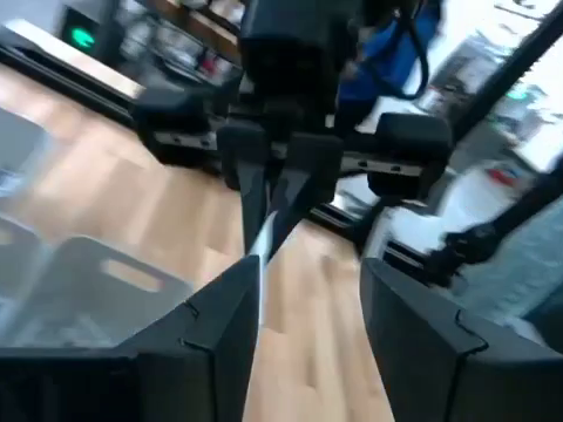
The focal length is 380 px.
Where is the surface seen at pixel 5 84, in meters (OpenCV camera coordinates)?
(-0.404, -0.184, 0.550)

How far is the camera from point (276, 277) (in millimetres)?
584

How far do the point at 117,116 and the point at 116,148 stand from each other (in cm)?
8.4

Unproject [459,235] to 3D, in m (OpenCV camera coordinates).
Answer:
(0.387, 0.053, 0.825)

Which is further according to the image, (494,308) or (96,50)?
(494,308)

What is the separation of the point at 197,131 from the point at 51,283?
224 millimetres

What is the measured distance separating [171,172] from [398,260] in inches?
20.22

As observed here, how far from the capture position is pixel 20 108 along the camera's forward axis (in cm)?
53.5

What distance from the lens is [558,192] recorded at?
0.668 m

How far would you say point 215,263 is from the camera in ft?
1.747

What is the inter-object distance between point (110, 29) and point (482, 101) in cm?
167.5

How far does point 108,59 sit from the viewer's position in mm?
1863

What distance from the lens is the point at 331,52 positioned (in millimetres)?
201

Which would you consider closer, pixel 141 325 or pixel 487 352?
pixel 487 352

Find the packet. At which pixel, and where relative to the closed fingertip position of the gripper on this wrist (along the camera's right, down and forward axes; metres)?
(269, 230), offset (-0.016, -0.010, 0.088)

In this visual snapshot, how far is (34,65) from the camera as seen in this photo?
0.603 metres

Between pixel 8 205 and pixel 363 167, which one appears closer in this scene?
pixel 363 167

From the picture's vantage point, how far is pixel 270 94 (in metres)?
0.232
